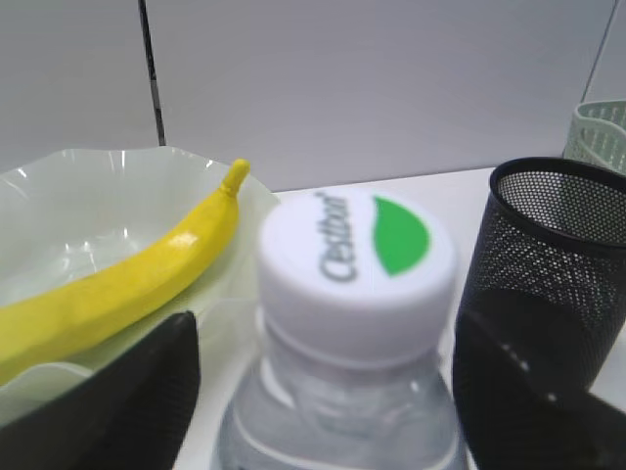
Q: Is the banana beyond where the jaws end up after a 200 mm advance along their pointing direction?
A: no
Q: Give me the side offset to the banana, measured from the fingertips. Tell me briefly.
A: From here, 117 mm to the left.
